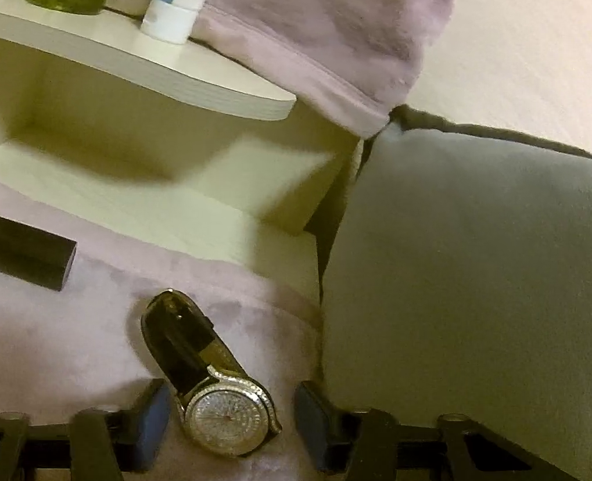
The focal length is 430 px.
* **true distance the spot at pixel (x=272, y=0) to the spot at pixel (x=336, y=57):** 0.051 m
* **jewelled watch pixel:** (x=226, y=413)
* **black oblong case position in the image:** (x=0, y=242)
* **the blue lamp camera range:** Not in frame
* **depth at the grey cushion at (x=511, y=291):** 0.133 m
